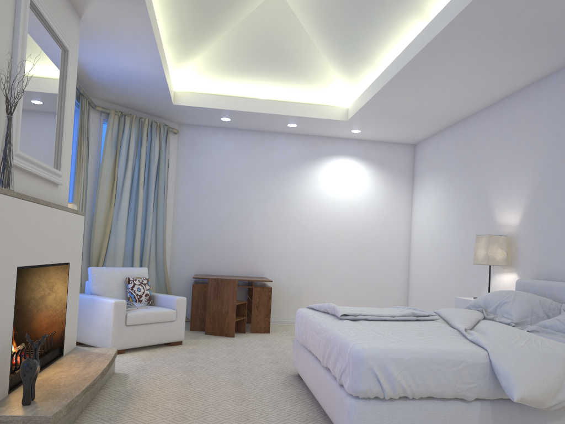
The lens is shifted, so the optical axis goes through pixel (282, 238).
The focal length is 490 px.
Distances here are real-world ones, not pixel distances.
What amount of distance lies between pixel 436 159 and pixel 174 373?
4.12 metres

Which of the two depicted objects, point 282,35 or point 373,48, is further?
point 282,35

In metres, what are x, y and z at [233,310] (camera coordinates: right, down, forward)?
(-0.52, 0.77, 5.19)

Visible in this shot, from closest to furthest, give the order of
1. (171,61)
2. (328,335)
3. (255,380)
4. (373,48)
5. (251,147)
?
(328,335)
(255,380)
(373,48)
(171,61)
(251,147)

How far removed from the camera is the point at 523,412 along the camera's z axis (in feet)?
7.59

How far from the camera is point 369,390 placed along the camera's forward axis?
7.14 feet

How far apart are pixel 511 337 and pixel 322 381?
3.33ft

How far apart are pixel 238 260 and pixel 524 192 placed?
3.44 m

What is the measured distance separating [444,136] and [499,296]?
268cm

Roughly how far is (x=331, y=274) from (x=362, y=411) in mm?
4290

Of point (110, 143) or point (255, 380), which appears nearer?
point (255, 380)

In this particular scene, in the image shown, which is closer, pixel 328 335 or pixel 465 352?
pixel 465 352

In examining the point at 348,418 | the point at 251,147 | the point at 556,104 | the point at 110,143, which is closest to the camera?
the point at 348,418

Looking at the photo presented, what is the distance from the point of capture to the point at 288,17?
485 cm

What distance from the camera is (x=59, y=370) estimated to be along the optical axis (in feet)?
9.23

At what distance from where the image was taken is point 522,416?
2.31 metres

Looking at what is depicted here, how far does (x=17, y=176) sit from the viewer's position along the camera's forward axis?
2.54 m

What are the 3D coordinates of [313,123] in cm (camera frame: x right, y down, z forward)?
(37, -138, 590)

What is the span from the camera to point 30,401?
2194mm

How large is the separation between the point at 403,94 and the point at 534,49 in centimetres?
130

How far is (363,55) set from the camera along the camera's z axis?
473cm

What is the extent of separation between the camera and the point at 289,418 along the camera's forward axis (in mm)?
2723

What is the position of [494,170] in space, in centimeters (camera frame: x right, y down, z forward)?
(205, -66, 473)
